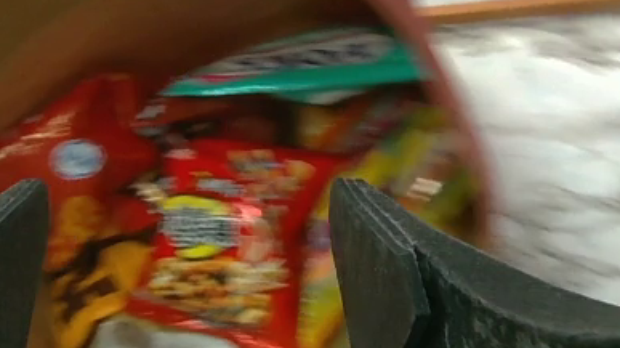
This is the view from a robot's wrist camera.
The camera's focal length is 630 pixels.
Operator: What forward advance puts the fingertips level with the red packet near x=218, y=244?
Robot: 8.8 centimeters along the approach axis.
